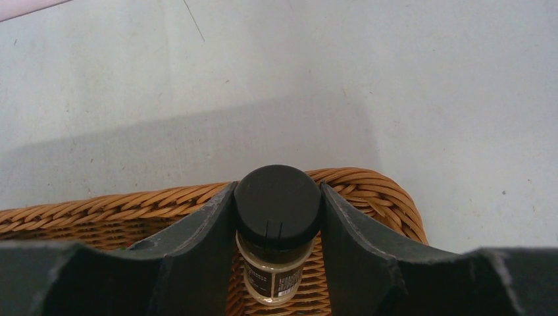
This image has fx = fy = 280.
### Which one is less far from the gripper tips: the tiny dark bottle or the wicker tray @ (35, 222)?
the tiny dark bottle

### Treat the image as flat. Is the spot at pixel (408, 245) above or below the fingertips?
below

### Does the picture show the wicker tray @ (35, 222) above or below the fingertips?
below

